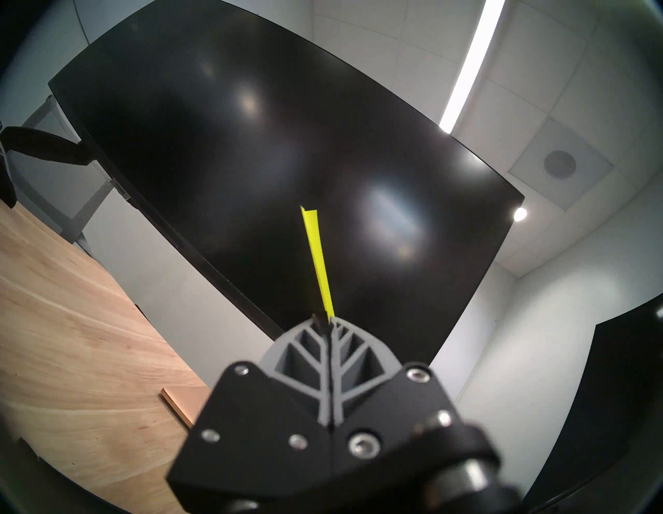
Could you check which is nearer to the camera, the spot at pixel (494, 378) or the spot at pixel (480, 362)? Answer: The spot at pixel (494, 378)
Is the camera closer to the spot at pixel (545, 314) than to the spot at pixel (186, 345)? Answer: Yes
Can you tell how far the spot at pixel (165, 334) is from the camera? Answer: 2.36 meters
What's the distance from my viewpoint to the spot at pixel (403, 11)? Answer: 1.54 meters
What depth would a depth sensor at the camera report for the spot at pixel (413, 242)? Answer: 0.29 meters
